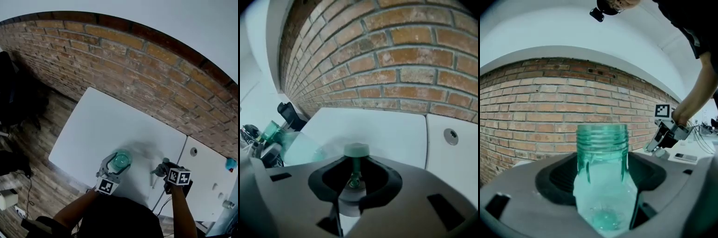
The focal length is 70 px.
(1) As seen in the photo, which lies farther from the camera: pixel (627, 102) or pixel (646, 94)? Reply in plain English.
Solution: Comparing pixel (627, 102) with pixel (646, 94), the object at greater depth is pixel (646, 94).
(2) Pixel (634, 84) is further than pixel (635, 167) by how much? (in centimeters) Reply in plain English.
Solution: Relative to pixel (635, 167), pixel (634, 84) is further back by 52.3 cm.
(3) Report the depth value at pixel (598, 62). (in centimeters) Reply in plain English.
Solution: From the viewpoint of this photo, pixel (598, 62) is 43.1 cm away.
